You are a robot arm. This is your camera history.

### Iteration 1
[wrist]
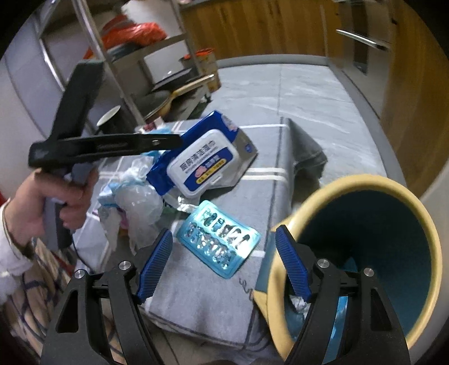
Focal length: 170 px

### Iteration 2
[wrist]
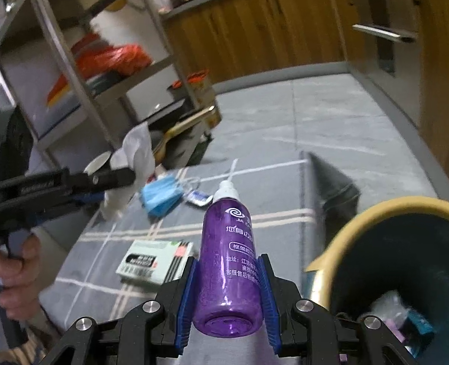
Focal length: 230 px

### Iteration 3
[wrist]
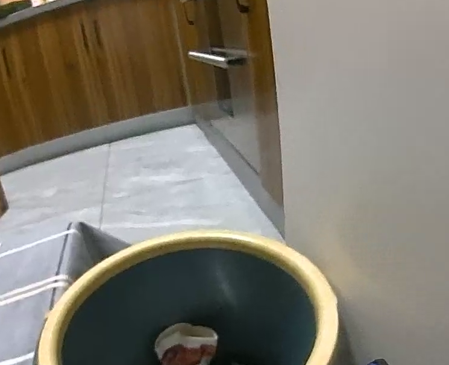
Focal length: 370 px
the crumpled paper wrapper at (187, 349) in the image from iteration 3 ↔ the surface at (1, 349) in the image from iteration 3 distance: 0.221 meters
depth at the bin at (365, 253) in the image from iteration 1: 0.234 meters
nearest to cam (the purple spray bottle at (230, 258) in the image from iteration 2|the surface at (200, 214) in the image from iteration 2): the purple spray bottle at (230, 258) in the image from iteration 2
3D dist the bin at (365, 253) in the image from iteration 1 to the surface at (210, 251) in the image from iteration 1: 0.298 meters
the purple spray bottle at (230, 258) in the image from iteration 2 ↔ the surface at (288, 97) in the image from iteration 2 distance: 1.335 meters
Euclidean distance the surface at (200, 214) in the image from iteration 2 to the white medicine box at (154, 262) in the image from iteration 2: 0.114 meters
